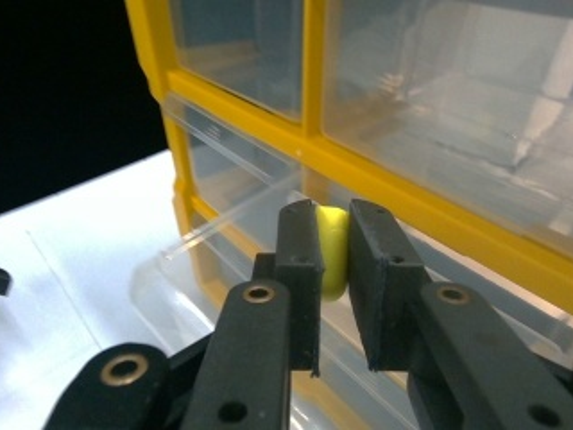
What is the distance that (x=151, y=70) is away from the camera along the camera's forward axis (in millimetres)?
246

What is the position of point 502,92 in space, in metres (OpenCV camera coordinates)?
(0.065, -0.037, 0.115)

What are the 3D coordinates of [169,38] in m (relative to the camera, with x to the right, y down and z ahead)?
(-0.070, -0.105, 0.233)

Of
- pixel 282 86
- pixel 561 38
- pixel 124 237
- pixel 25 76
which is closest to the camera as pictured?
pixel 561 38

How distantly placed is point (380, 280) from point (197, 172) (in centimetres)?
22.5

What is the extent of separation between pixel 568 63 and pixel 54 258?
0.463 meters

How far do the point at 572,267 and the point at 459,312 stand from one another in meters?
0.076

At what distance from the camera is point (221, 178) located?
0.260m

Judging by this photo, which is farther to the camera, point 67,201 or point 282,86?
point 67,201

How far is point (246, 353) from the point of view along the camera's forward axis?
56mm

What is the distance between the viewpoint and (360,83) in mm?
147

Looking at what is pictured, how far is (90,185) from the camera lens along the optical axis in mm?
526

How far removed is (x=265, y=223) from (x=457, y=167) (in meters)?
0.083

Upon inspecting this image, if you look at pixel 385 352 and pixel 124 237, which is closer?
pixel 385 352

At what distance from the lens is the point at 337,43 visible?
0.146 metres

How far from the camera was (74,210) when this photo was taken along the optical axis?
18.99 inches

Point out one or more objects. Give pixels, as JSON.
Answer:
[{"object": "clear drawer", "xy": [213, 269]}]

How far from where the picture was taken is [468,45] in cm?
11.6
